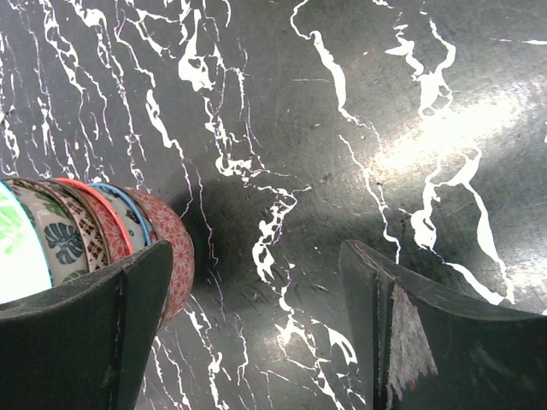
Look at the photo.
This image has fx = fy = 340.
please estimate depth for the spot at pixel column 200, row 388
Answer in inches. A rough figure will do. 11 in.
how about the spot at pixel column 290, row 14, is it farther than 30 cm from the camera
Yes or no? No.
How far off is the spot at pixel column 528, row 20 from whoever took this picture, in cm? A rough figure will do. 15 cm.
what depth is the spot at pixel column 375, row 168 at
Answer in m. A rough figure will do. 0.19 m.
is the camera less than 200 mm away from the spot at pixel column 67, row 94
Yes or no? No.
